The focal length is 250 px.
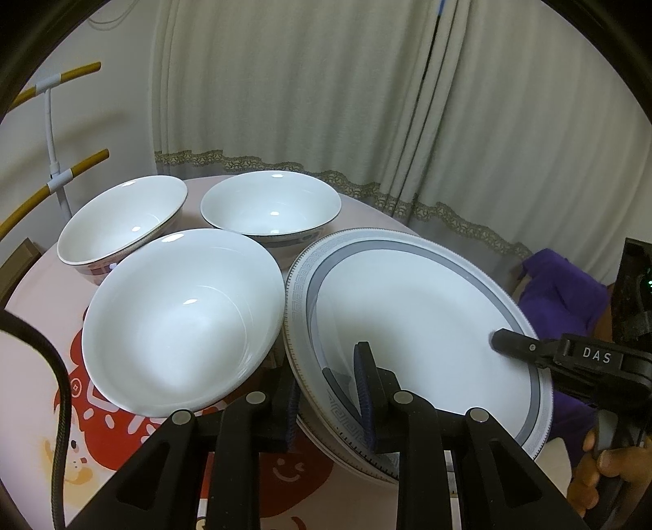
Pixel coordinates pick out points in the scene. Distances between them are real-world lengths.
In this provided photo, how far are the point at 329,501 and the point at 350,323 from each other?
0.425 ft

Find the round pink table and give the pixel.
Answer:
(37, 318)

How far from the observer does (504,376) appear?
0.547 feet

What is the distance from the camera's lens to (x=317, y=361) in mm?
114

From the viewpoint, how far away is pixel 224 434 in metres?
0.062

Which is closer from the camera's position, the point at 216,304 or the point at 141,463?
the point at 141,463

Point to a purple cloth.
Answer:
(562, 294)

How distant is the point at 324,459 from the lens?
6.09 inches

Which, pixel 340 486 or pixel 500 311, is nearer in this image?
pixel 340 486

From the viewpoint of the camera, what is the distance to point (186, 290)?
200 millimetres

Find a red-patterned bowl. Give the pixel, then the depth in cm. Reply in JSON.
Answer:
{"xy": [122, 220], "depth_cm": 22.9}

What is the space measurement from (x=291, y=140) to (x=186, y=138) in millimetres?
688

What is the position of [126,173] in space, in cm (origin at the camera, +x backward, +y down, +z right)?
(-96.7, -54.4, -99.2)

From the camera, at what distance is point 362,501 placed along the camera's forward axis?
13.2 cm

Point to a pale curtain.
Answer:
(326, 102)

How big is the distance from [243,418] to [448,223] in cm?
105.2

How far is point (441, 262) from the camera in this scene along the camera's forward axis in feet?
0.707

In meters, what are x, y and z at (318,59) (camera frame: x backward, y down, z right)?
(-0.763, -0.885, -0.011)

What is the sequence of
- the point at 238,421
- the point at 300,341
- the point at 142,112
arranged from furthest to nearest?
the point at 142,112 > the point at 300,341 > the point at 238,421

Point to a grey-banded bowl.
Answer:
[271, 212]

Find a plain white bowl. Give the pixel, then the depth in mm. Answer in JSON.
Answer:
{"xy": [179, 318], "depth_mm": 192}

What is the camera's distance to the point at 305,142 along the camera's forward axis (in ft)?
3.408

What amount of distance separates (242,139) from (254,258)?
123.5 cm
